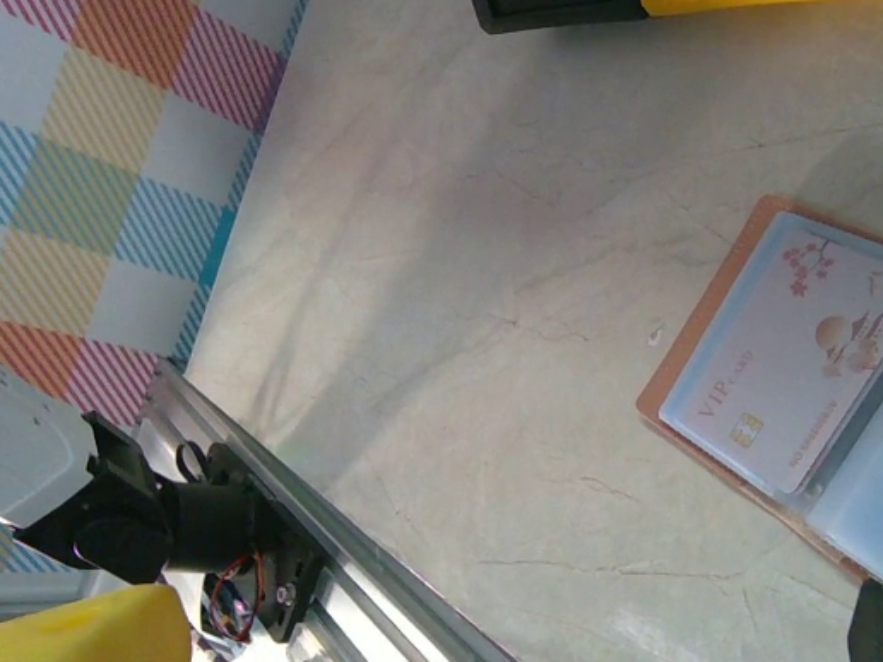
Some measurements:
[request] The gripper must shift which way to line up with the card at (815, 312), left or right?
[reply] Right
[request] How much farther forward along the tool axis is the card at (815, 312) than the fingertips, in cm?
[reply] 15.9 cm
